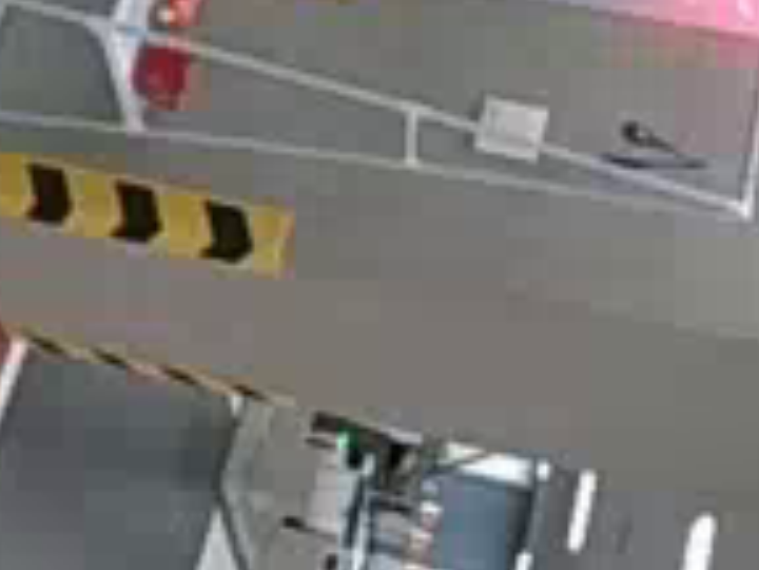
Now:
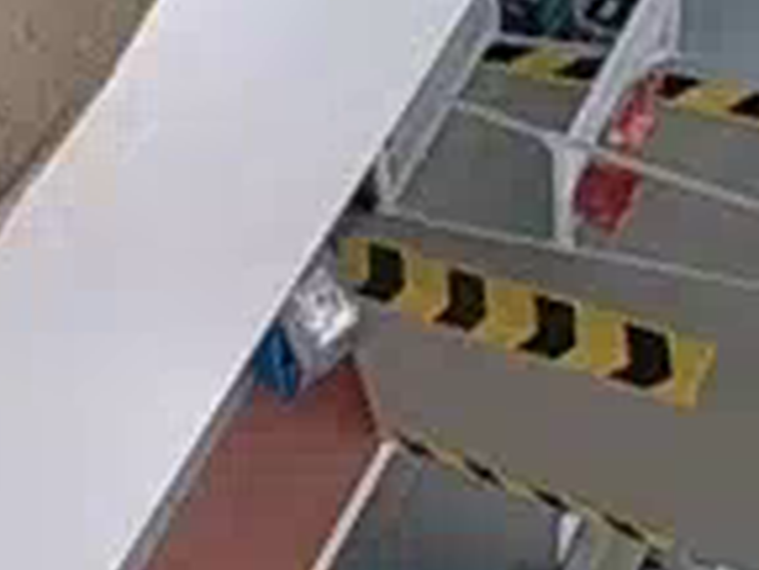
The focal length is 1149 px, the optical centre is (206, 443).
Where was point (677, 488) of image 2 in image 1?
[284, 351]
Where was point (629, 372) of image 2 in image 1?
[216, 249]
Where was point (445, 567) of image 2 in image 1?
[112, 448]
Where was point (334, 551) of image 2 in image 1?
out of view
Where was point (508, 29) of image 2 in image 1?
out of view
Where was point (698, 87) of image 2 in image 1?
out of view
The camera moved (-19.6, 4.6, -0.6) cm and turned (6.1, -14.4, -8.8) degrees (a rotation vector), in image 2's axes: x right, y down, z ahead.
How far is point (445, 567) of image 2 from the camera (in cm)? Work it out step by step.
Match in image 1: (112, 448)
Lens distortion: small
Corrected for the turn = (112, 448) rotated by (-6.1, 14.4, 8.8) degrees = (393, 580)
Parallax in x = 393 - 445 = -52 px
Pixels from centre = 393 - 206 = 187 px
Depth = (focal length · move right - pixels from centre · move ahead) / parallax = (1149 · (-19.6) - 187 · (-0.6)) / (-52) = (-22520.4 - (-112.2)) / (-52) = -22408.2 / (-52) = 430.9 cm
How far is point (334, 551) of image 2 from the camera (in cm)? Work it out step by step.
Match in image 1: out of view, so can't triangulate
Estimated depth ≈ 324.9 cm
